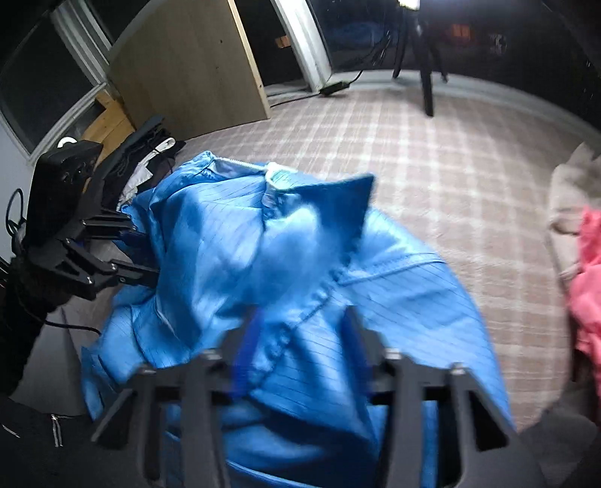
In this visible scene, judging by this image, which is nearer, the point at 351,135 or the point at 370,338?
the point at 370,338

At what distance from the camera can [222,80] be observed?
1.109 feet

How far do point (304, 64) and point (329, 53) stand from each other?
2.88 inches

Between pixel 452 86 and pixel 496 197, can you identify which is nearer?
pixel 496 197

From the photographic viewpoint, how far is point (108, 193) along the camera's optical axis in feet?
1.077

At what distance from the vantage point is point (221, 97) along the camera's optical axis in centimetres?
36.9

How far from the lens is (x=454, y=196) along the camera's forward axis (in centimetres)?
18.1

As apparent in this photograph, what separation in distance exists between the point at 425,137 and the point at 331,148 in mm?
120

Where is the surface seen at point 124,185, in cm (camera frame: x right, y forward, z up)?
(-36.5, 35.5, 13.3)

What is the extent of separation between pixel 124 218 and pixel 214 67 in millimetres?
342

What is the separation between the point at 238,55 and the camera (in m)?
0.289

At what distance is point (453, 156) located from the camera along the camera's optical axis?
203mm

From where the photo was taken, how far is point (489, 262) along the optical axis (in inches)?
5.57

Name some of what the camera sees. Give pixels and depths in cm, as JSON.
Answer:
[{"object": "wooden board", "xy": [188, 71], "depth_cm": 33.4}]

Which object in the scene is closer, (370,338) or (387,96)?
(370,338)

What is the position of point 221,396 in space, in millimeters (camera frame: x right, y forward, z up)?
(-27, 63, -48)

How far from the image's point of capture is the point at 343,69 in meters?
0.382

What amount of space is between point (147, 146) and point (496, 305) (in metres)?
0.619
